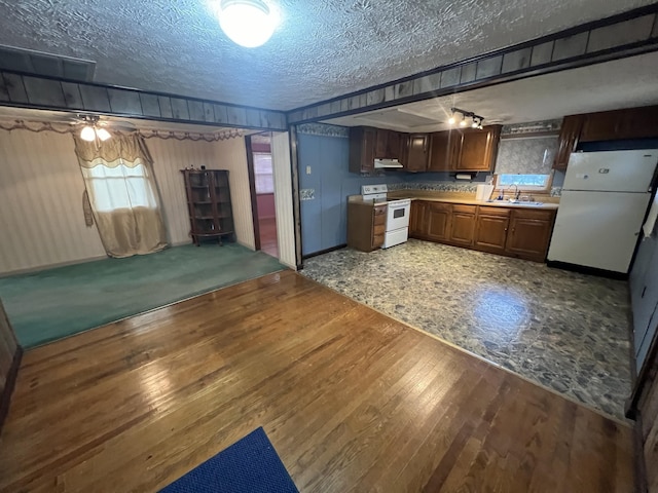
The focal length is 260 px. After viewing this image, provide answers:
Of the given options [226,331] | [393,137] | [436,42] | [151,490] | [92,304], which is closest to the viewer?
[151,490]

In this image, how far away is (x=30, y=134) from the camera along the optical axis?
12.8 ft

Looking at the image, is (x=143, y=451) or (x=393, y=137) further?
(x=393, y=137)

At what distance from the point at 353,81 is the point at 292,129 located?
5.13ft

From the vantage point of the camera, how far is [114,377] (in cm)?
208

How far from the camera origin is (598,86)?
8.18 feet

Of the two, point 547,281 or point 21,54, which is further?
point 547,281

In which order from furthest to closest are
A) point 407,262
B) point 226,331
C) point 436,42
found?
point 407,262
point 226,331
point 436,42

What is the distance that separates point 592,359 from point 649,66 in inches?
91.8

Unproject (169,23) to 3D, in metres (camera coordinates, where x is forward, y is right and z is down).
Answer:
(1.35, -0.82, -1.14)

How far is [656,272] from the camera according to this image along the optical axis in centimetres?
224

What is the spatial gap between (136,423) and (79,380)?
79 centimetres

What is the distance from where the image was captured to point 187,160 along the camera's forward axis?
5.37 meters

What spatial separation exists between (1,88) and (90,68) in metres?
0.65

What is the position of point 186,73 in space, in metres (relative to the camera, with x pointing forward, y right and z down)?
(2.07, -1.12, -1.36)

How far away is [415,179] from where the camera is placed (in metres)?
6.15

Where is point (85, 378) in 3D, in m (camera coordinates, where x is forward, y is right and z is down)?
(2.07, -1.91, 1.04)

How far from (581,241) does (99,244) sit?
25.5 feet

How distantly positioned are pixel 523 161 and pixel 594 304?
8.75 ft

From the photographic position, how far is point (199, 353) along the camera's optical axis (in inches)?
91.8

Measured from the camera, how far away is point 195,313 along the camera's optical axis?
2.96 m

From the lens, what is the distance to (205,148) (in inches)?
219

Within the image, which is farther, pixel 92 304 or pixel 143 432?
pixel 92 304
